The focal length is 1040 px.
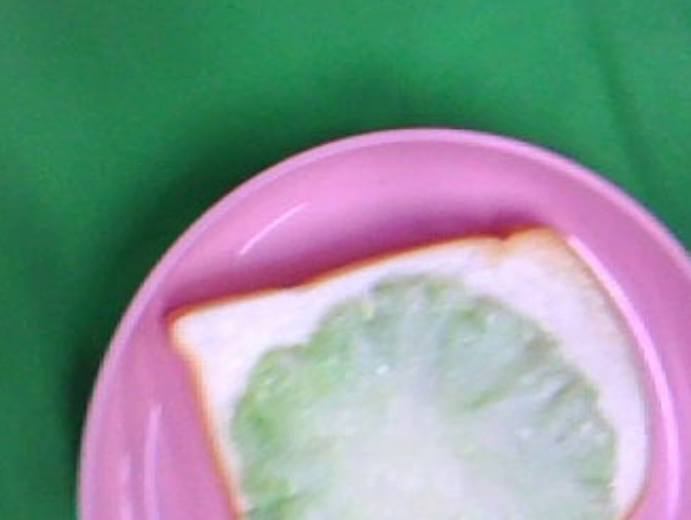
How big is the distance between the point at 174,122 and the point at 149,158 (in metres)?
0.01

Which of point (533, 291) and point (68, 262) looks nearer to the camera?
point (68, 262)

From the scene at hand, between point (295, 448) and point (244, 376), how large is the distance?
2.4 cm

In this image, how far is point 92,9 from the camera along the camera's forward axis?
30.1 centimetres

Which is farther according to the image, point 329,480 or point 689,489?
point 689,489

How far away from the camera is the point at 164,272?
27.6 centimetres

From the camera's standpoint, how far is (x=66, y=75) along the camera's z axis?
0.30 metres

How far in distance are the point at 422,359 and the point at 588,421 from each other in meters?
0.06

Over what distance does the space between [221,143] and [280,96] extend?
0.95 inches

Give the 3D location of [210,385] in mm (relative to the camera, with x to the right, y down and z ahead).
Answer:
(-37, 34, 288)

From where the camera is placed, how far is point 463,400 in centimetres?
30.9

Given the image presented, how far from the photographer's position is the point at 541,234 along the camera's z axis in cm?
32.4

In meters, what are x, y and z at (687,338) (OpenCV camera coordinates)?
(0.108, 0.024, 0.341)

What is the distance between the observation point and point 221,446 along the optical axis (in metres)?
0.29

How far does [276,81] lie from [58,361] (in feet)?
0.35

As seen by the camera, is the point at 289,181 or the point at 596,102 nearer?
the point at 289,181

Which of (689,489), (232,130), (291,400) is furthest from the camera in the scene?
(689,489)

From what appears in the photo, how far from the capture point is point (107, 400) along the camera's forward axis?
273 mm

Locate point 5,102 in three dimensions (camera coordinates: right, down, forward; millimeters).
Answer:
(-97, -45, 293)

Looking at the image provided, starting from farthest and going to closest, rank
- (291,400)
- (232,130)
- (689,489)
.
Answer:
(689,489)
(232,130)
(291,400)

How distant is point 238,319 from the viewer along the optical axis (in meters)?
0.29

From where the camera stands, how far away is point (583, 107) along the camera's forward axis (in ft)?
1.16

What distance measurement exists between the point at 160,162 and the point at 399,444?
107 mm
